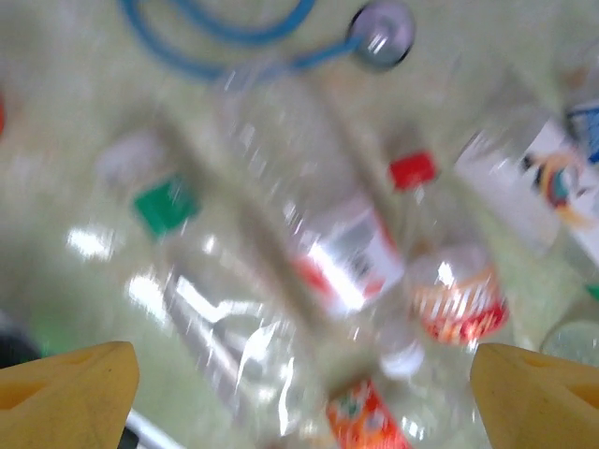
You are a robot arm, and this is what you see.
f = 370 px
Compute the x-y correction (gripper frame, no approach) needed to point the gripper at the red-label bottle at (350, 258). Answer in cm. right: 2.7; down: 5.1
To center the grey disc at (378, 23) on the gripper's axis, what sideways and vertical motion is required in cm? right: 5.0; up: 7.0
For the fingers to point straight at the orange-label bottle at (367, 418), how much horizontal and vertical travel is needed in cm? right: 4.5; down: 17.3
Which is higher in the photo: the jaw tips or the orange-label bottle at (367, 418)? the jaw tips
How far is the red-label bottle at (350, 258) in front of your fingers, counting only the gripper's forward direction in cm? 11.1
